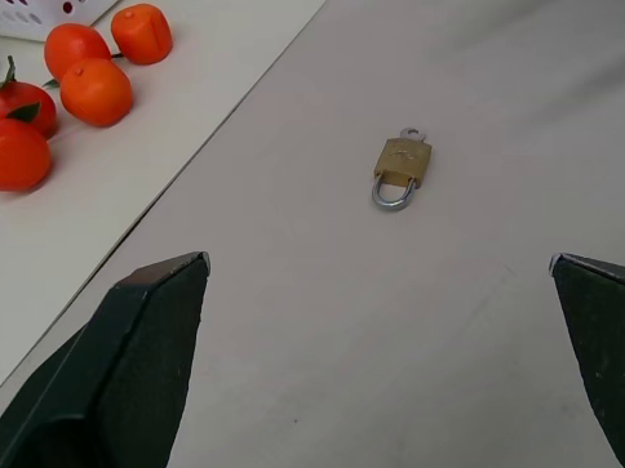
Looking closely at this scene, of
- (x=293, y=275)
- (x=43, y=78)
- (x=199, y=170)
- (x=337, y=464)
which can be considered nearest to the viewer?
(x=337, y=464)

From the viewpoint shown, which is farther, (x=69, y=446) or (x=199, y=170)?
(x=199, y=170)

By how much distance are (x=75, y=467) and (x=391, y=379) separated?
14.6 centimetres

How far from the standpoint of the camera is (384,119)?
273mm

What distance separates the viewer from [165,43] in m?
0.355

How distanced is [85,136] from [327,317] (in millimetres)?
208

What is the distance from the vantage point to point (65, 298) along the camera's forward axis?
25.1 cm

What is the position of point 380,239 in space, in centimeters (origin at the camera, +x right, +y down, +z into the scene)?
(3.0, 0.2, 22.9)

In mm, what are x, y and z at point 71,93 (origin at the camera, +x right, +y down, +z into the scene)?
(-144, -84, 311)

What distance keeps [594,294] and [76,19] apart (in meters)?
0.420

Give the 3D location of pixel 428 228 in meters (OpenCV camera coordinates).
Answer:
(0.052, -0.002, 0.227)

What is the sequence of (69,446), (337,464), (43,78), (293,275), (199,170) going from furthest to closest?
(43,78) → (199,170) → (293,275) → (337,464) → (69,446)

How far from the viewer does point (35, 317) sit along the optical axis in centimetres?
24.8

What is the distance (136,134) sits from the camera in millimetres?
314

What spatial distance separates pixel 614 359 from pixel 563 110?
7.97 inches

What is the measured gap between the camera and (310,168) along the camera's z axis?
26.4 cm

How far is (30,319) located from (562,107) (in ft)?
0.920

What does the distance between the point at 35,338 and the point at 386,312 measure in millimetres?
163

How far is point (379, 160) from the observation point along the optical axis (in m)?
0.247

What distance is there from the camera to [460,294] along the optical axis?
8.05 inches

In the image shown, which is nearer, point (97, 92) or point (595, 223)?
point (595, 223)

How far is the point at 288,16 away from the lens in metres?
0.357

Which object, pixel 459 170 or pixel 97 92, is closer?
pixel 459 170
